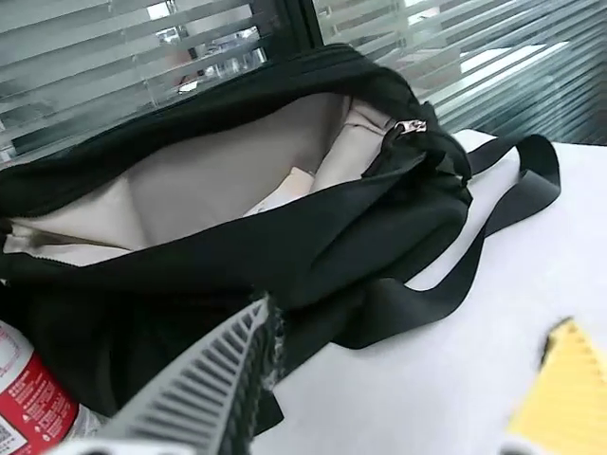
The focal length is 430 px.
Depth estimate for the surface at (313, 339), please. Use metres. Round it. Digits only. 0.31
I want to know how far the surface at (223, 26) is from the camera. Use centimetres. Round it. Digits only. 60
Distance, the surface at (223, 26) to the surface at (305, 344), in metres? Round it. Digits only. 0.48
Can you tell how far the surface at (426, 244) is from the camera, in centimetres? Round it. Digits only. 37
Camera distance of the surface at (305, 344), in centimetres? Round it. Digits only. 31
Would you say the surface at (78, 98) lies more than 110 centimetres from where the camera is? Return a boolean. False
